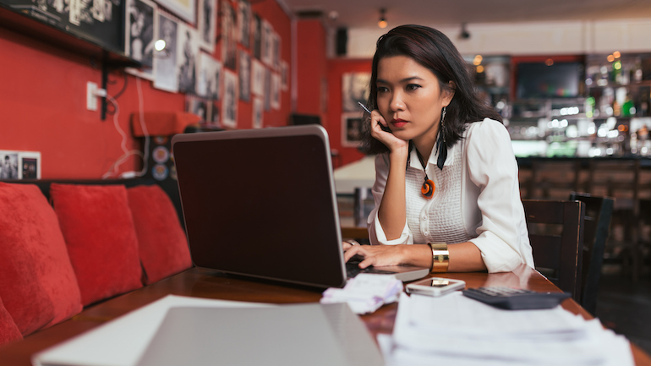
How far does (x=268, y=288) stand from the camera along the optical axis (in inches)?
29.4

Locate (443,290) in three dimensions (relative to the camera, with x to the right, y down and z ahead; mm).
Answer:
(169, 154, 651)

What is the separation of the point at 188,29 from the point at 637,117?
6678 mm

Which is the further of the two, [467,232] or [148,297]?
[467,232]

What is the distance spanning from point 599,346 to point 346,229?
1.45m

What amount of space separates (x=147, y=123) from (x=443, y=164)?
1.94m

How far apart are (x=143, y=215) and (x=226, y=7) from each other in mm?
2422

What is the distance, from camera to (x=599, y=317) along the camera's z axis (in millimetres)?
2957

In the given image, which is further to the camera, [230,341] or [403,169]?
[403,169]

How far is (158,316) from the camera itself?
21.3 inches

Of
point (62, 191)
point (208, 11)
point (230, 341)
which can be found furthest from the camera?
point (208, 11)

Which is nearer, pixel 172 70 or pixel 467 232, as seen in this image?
pixel 467 232

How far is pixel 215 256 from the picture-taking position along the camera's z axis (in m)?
0.84

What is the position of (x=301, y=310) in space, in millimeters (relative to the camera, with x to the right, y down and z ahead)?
(-29, 156, 556)

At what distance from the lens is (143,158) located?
106 inches

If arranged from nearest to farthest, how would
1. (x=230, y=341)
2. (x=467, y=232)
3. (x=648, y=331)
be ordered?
(x=230, y=341) < (x=467, y=232) < (x=648, y=331)

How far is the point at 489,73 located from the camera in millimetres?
7242

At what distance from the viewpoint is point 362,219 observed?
2.26 metres

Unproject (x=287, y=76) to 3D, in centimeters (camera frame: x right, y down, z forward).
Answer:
(-53, -146, 625)

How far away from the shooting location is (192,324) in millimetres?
516

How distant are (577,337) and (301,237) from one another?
1.25 ft

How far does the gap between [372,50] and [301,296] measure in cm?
697

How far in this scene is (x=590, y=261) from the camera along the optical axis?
4.59ft
